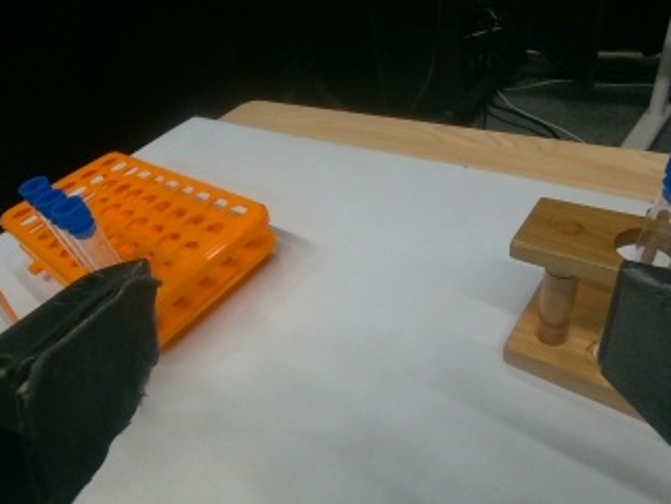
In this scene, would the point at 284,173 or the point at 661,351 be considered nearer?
the point at 661,351

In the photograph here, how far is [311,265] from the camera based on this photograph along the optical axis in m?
0.336

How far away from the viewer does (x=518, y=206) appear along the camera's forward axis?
0.333 meters

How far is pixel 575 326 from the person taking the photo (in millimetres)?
231

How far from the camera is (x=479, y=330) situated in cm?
26.1

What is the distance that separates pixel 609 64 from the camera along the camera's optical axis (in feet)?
5.958

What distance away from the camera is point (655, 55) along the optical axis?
175.3 cm

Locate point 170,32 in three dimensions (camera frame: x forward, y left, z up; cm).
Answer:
(122.1, 44.6, 59.3)

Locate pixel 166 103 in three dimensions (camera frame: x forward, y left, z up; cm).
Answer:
(123.8, 46.2, 40.5)

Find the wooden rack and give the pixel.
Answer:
(567,284)

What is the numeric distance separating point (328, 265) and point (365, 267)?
0.029 metres

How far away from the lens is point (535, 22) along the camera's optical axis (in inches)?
69.52

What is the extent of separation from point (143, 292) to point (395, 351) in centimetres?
20.1

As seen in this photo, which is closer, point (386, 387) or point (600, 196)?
point (386, 387)

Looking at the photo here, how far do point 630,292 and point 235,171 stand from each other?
438 mm

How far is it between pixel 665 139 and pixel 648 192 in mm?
1301

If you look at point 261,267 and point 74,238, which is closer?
point 74,238

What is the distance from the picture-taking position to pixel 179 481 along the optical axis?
230 millimetres
